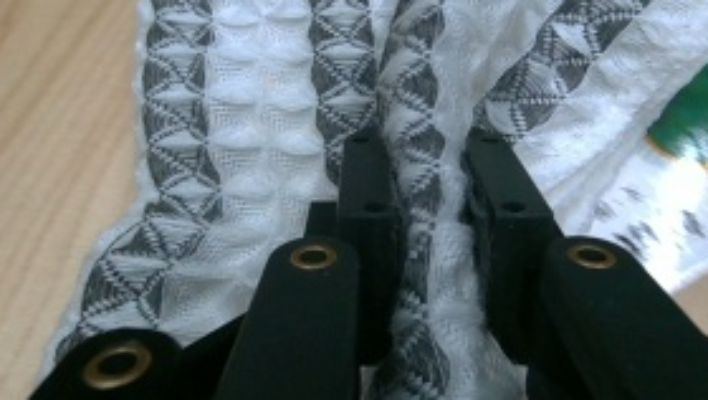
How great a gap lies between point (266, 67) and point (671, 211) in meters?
0.092

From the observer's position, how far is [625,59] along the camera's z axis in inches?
4.09

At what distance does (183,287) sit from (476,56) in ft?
0.231

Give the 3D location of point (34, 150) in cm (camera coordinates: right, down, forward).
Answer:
(-7.7, -1.2, 13.6)

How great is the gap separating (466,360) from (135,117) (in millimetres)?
92

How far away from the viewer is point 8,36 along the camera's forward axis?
0.149 meters

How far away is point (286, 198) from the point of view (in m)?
0.112

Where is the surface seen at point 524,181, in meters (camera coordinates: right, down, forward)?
(0.028, -0.003, 0.087)

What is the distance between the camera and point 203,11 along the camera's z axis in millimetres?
132

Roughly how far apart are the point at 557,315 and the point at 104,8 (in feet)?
0.464

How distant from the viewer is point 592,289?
6.6 cm

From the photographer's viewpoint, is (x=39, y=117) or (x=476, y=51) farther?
(x=39, y=117)

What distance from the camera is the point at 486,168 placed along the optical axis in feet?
0.301

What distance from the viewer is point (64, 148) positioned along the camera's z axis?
135 millimetres

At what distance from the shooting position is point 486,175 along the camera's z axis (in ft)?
0.294

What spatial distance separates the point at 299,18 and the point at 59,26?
6.9cm

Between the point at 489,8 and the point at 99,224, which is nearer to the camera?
the point at 489,8

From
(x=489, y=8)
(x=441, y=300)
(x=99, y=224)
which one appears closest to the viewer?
(x=441, y=300)

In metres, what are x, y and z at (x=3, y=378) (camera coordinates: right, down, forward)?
(-0.071, 0.036, 0.115)

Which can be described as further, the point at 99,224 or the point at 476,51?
the point at 99,224

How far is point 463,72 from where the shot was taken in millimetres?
103

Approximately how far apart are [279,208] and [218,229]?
0.041ft

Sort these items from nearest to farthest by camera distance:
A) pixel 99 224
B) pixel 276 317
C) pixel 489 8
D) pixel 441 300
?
pixel 276 317 < pixel 441 300 < pixel 489 8 < pixel 99 224
